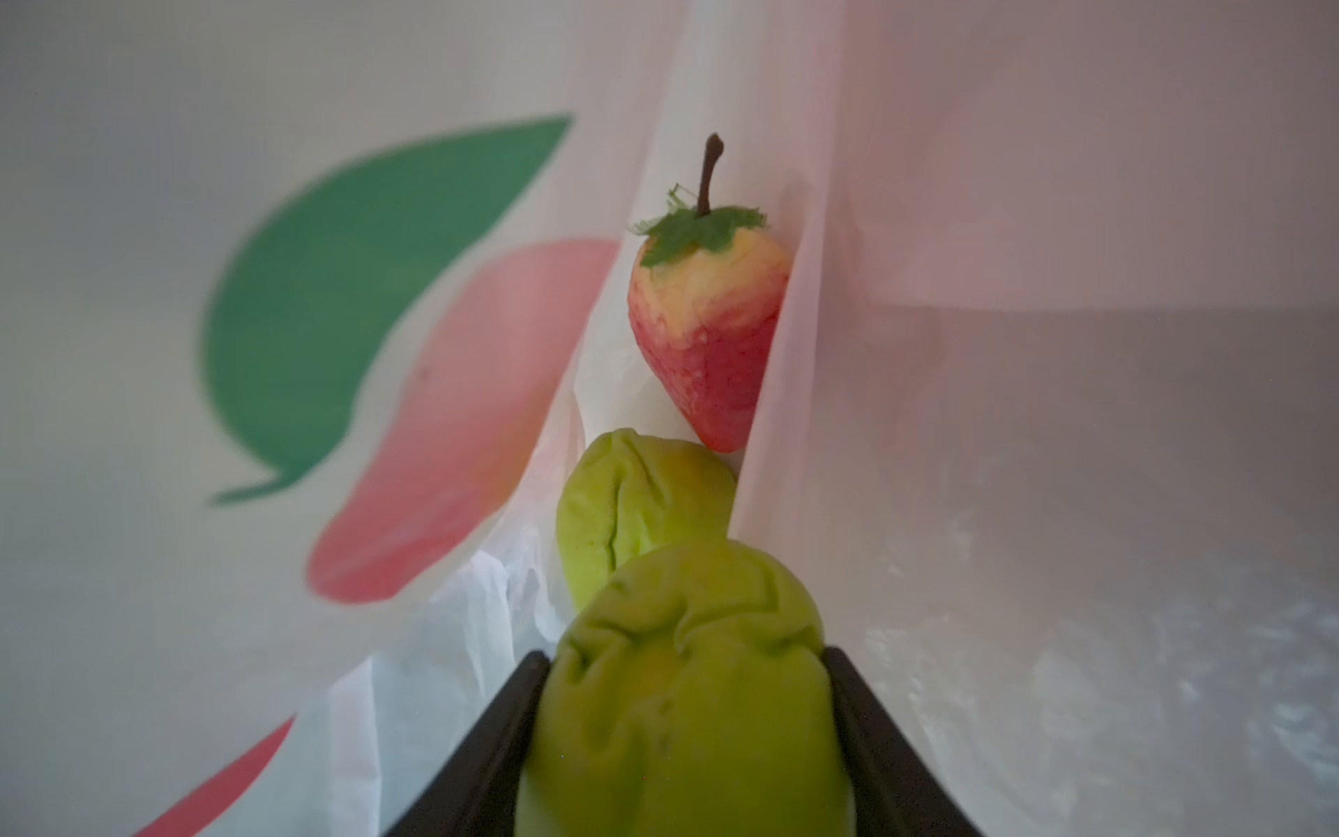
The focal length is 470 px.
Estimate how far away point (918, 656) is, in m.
0.127
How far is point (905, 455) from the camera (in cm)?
12.1
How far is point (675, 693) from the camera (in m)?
0.073
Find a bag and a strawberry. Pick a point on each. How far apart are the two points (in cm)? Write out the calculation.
Bag: at (1039, 483), depth ≈ 10.0 cm
Strawberry: at (713, 268), depth ≈ 11.4 cm
Gap in the image plane ≈ 8.3 cm
Depth gap = 11.4 - 10.0 = 1.4 cm
Distance = √(gap in the image plane² + depth gap²) = √(8.3² + 1.4²) = 8.4 cm
